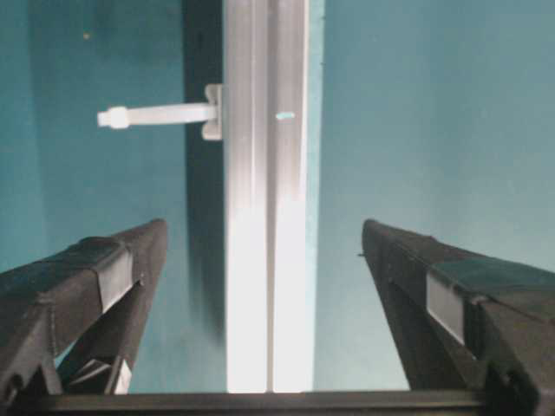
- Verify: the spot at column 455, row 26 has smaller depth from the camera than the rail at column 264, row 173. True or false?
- false
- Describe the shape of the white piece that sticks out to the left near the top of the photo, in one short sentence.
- It is a thin, nearly horizontal bar with a small, blocky tip at its left end.
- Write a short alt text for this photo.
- Gripper facing a vertical metal profile
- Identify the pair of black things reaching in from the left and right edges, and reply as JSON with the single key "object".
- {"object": "gripper fingers"}
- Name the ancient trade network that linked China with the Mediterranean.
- The Silk Road
